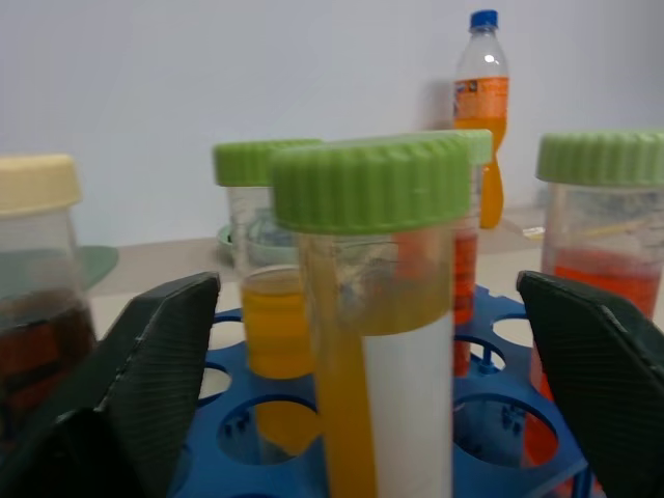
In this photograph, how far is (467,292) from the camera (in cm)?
17.0

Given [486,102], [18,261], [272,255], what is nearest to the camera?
[18,261]

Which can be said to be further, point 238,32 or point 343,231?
point 238,32

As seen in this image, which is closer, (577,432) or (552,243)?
(577,432)

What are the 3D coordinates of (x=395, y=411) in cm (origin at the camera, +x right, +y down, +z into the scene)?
(1.0, 2.7, 6.9)

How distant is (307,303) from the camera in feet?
0.236

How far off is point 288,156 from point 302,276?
2.0cm

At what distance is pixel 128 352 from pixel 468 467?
0.084 m

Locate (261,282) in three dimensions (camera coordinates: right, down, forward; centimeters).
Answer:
(-2.3, 1.1, 13.4)

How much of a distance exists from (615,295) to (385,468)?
0.169 feet

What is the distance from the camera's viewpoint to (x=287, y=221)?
0.065 metres

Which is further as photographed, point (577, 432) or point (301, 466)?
point (301, 466)

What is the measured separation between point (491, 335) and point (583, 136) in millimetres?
85

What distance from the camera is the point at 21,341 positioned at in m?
0.104

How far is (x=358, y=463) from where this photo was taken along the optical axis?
0.075 metres

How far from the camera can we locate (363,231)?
0.062 metres

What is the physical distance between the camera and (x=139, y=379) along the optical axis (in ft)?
0.203

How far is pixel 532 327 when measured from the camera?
0.313 feet

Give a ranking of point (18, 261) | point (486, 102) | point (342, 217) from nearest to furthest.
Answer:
point (342, 217)
point (18, 261)
point (486, 102)

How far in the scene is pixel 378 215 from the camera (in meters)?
0.061

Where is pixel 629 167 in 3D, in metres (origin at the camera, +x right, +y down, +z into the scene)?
(0.067, -0.019, 0.095)

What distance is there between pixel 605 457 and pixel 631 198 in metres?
0.060
